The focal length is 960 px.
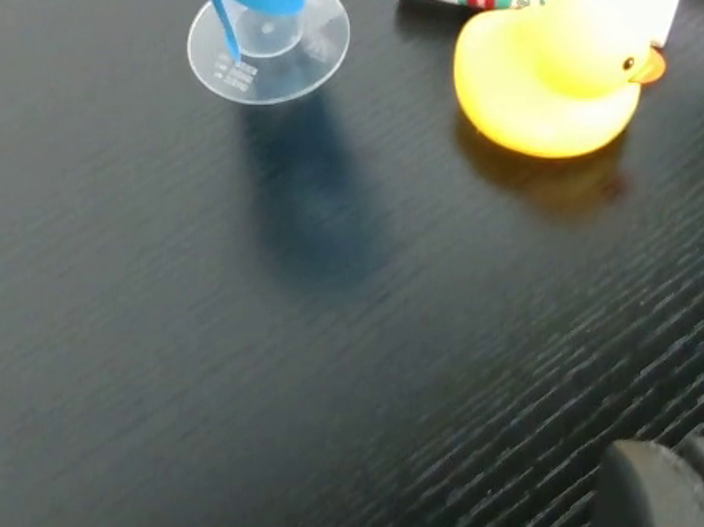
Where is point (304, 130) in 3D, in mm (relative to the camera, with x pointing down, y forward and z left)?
(-40, 290, 14)

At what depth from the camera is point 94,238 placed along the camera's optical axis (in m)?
0.275

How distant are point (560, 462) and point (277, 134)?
127 mm

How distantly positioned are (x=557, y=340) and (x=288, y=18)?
0.401 ft

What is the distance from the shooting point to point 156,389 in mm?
249

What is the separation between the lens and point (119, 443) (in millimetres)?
242

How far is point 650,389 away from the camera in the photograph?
0.781 feet

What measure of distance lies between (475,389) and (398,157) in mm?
76

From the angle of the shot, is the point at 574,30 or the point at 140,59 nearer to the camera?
the point at 574,30

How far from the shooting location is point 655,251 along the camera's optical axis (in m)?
0.258

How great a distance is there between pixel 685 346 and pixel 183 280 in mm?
131

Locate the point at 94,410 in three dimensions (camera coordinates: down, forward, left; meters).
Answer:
(0.038, 0.247, 0.066)

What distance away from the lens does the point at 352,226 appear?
0.887 feet

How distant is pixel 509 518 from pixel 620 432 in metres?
0.034

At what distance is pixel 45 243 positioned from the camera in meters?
0.276

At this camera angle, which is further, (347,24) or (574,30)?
(347,24)

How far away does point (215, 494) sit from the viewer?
233 millimetres

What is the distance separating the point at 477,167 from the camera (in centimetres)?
27.7

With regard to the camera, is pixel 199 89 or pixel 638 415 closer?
pixel 638 415

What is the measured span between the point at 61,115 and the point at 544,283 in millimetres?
158

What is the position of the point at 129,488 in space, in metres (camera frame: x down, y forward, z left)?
(0.055, 0.235, 0.055)
